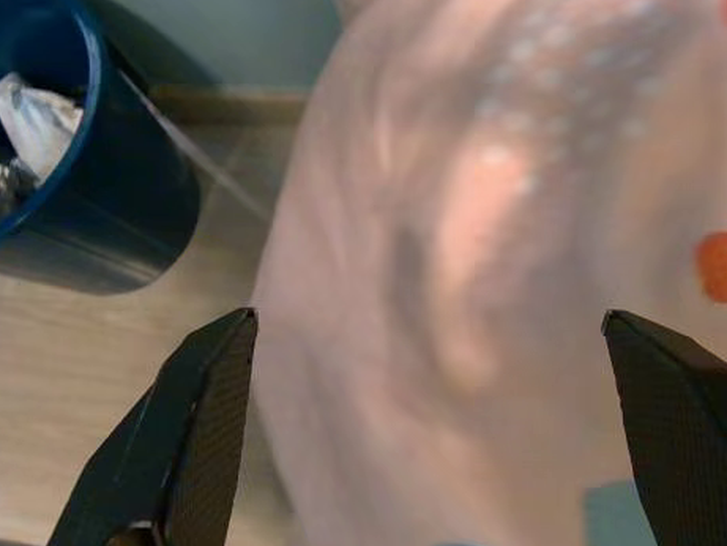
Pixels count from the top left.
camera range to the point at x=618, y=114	16.8 centimetres.
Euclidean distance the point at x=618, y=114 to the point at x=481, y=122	4.2 centimetres.
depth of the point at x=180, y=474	7.4 centimetres.
